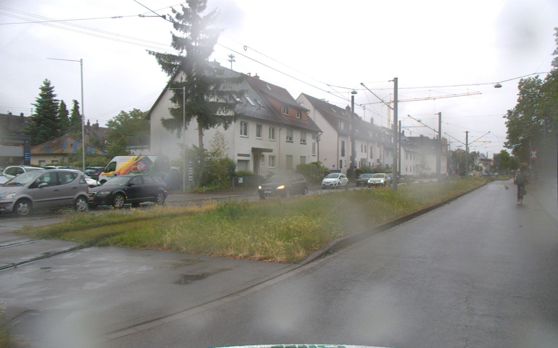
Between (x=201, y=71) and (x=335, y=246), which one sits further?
(x=201, y=71)

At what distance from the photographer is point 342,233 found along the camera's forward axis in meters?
9.95

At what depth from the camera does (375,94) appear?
1179 inches

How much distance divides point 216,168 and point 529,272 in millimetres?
28971

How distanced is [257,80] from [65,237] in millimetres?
47385

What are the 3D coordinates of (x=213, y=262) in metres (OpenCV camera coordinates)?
(-1.18, 1.45, 7.84)

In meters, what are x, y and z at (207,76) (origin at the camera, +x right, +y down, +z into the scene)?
(-6.03, -7.15, 37.36)

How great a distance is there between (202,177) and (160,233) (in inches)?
1003

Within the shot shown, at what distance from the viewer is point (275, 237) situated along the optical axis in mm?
8465

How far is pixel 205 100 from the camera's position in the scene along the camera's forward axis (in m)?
35.4

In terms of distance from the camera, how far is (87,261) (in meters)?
7.63

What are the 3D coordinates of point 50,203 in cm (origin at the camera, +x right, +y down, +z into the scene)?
(-844, 112, 1697)

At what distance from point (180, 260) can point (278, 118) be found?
4219 centimetres

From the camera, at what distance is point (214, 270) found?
849 cm

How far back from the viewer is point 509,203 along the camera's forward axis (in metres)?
24.8

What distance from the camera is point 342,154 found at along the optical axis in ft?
229

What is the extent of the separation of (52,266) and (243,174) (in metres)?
34.0

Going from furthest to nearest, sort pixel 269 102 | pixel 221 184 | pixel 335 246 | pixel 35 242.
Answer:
pixel 269 102, pixel 221 184, pixel 35 242, pixel 335 246

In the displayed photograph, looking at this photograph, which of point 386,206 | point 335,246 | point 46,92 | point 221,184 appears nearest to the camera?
point 335,246

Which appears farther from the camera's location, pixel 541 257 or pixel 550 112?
pixel 550 112

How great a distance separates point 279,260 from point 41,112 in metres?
62.7

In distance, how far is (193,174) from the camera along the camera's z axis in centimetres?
3325

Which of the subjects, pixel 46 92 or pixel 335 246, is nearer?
pixel 335 246
